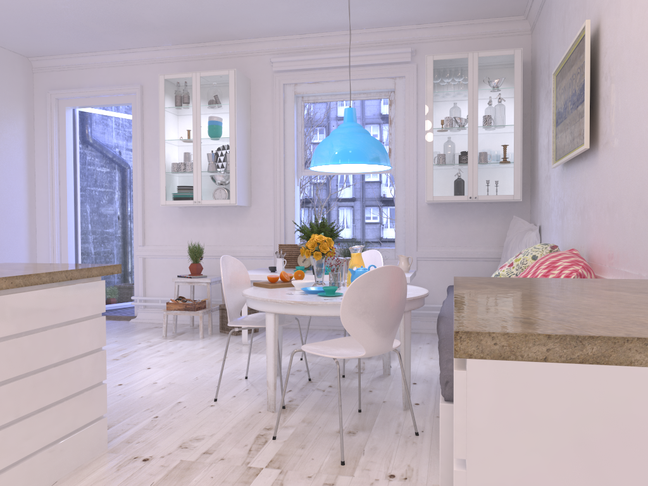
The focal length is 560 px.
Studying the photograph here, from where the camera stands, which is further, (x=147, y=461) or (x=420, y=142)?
(x=420, y=142)

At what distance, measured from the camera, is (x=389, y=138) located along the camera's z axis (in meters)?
5.61

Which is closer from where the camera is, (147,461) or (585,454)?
(585,454)

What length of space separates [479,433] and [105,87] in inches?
242

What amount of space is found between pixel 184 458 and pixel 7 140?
4928 millimetres

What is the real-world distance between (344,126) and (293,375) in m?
1.72

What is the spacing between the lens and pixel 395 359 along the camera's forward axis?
4.29 meters

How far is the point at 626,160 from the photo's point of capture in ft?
7.64

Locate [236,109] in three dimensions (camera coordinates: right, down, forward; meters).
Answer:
(-0.84, -1.29, 5.43)

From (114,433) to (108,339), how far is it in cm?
254

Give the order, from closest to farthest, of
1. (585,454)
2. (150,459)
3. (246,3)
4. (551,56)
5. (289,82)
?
(585,454)
(150,459)
(551,56)
(246,3)
(289,82)

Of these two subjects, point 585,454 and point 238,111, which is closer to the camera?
point 585,454

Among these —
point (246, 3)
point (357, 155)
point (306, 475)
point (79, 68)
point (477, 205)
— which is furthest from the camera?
point (79, 68)

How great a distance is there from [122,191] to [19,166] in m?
1.20

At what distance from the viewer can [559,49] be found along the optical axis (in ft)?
12.5

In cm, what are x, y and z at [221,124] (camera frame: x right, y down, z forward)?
(-100, -114, 544)

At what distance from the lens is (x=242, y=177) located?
5.56 metres

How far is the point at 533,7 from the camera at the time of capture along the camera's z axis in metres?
4.82

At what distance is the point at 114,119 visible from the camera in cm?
691

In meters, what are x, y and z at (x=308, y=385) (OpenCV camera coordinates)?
(-0.10, 0.92, 3.60)

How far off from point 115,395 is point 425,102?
11.4ft

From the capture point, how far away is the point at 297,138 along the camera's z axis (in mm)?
5815

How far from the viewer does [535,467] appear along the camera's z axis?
2.94 feet
